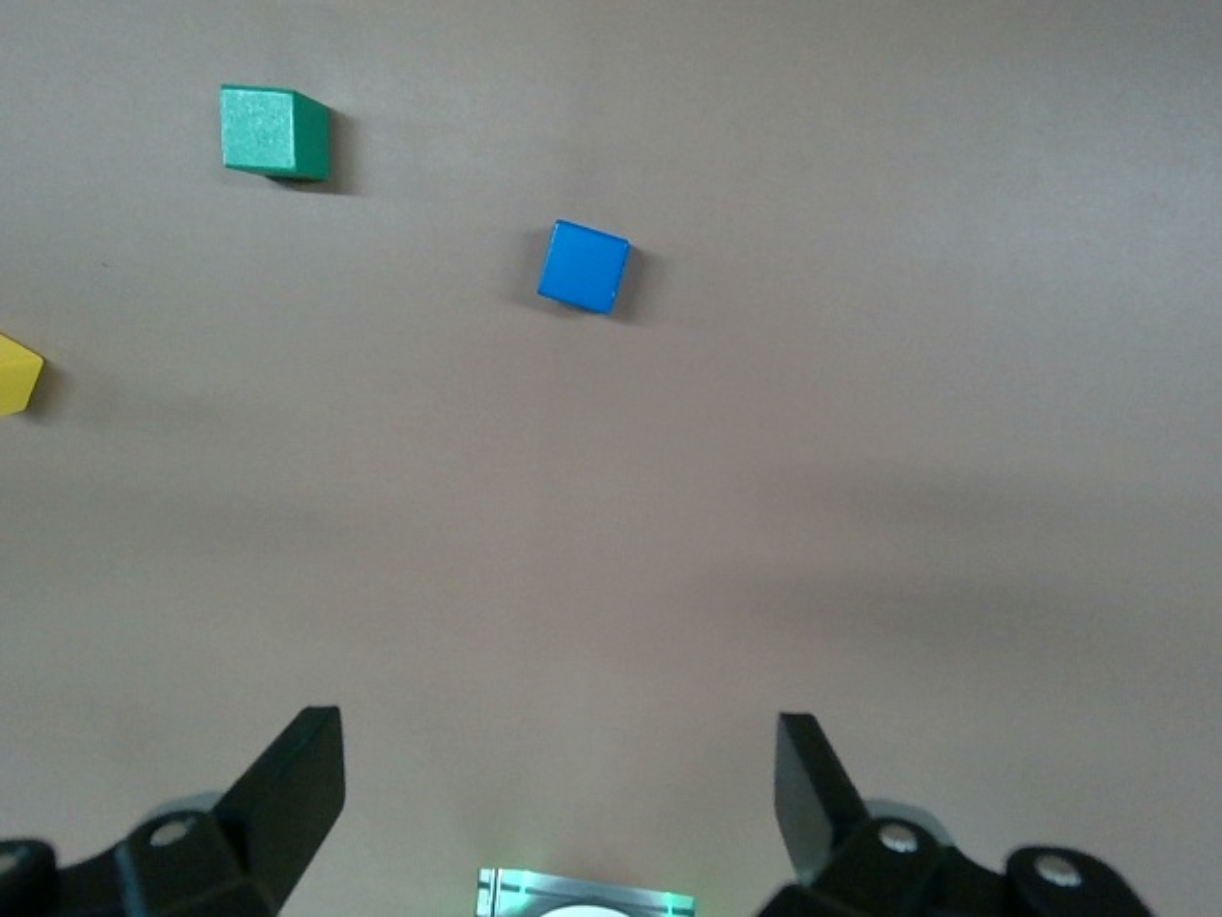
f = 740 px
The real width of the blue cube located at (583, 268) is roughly 5.0 centimetres.
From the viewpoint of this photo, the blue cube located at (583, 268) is 48.2 centimetres away.
